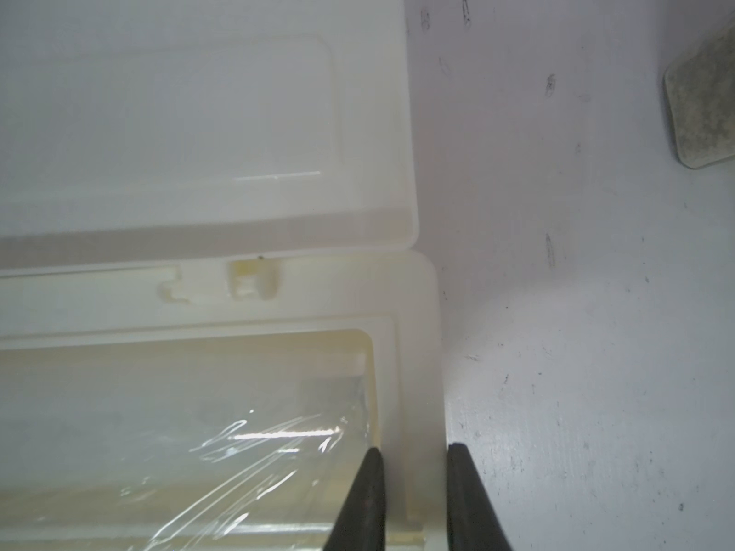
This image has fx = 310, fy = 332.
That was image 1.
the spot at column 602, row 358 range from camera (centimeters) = 16
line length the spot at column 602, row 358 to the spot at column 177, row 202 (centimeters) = 21
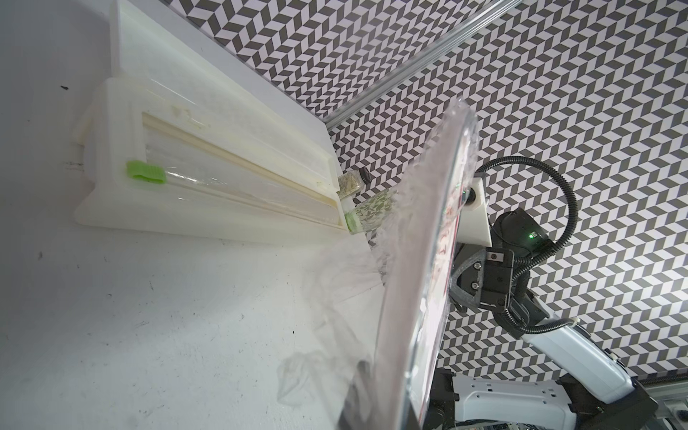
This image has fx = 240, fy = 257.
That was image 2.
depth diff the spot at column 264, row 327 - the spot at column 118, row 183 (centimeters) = 16
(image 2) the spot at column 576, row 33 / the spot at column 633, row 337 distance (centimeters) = 75
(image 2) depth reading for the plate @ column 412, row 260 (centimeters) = 8
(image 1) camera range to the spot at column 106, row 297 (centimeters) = 9
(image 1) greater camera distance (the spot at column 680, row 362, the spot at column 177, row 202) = spot at column 680, row 362
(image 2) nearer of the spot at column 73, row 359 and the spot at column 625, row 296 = spot at column 73, row 359
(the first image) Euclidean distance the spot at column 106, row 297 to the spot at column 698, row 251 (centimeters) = 26
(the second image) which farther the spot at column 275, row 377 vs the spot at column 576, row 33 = spot at column 576, row 33
